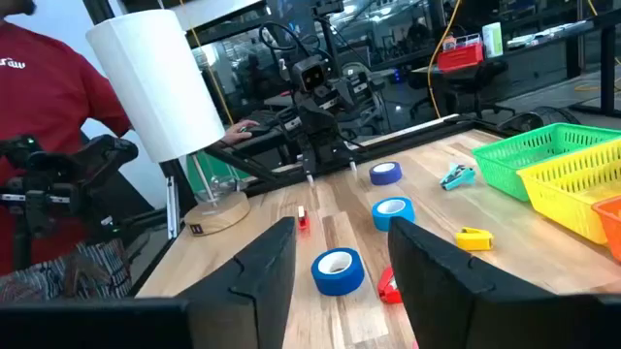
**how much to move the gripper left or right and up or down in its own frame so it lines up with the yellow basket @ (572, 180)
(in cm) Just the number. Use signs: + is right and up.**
(31.5, -9.1)

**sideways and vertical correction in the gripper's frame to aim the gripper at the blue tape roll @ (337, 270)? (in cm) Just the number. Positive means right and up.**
(1.4, -19.0)

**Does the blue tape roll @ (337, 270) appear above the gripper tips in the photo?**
no

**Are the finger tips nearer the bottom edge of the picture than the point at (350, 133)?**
yes

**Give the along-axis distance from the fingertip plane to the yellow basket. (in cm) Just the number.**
27.3

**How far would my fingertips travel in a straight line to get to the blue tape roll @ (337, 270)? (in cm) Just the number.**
29.3

